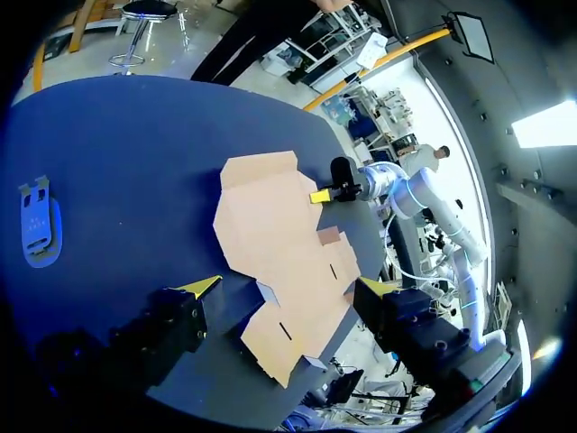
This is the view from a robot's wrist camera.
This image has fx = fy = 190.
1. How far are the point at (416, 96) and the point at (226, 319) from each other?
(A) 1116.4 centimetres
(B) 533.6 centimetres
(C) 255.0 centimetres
(B) 533.6 centimetres
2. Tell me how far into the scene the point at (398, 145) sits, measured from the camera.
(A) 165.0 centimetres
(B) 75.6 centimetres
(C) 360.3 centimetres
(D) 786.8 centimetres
(C) 360.3 centimetres
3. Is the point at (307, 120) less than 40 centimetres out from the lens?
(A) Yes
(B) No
(B) No
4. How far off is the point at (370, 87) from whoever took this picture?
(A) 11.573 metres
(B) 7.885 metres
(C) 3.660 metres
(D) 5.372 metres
(C) 3.660 metres
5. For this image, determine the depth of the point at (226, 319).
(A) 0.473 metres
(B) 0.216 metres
(B) 0.216 metres
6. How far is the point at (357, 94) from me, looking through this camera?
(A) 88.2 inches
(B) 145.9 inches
(B) 145.9 inches
